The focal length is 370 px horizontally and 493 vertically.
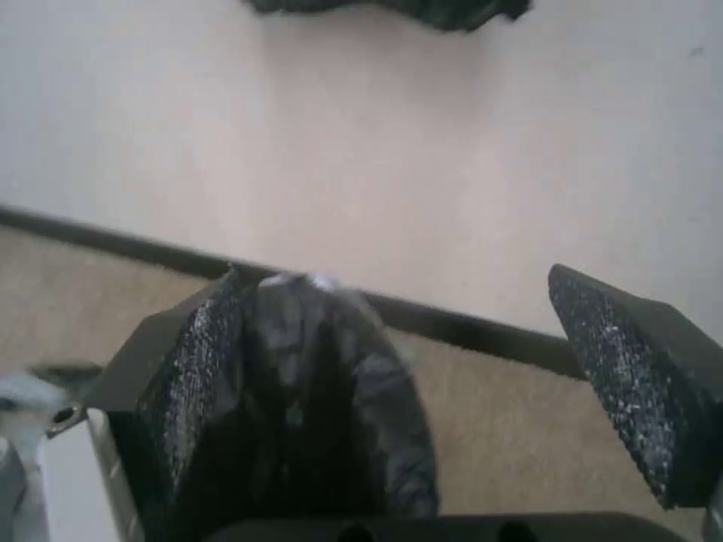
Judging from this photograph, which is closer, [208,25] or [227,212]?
[208,25]

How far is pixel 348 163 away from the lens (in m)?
0.522

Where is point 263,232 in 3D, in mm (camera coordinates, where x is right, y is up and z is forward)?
(-176, 52, 646)

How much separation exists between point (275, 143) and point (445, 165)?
24.8cm

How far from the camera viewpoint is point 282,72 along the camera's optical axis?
0.476 m

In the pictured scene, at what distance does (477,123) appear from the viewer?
1.442ft

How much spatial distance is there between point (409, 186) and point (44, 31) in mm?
585

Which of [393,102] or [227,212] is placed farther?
[227,212]

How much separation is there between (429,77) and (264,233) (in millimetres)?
355

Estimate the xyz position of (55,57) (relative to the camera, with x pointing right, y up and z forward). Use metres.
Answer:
(-0.492, 0.258, 0.574)

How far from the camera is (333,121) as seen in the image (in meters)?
0.493

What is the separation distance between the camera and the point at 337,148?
513 mm

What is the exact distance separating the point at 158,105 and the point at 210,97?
0.103 metres

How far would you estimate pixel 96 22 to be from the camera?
51.3 centimetres

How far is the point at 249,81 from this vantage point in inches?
19.50

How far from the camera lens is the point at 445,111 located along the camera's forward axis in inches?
17.41

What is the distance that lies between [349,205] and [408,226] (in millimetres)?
94

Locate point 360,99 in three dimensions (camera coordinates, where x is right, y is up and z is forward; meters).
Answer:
(-0.004, 0.166, 0.466)

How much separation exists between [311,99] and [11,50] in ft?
1.743

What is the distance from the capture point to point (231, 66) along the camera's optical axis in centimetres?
49.0
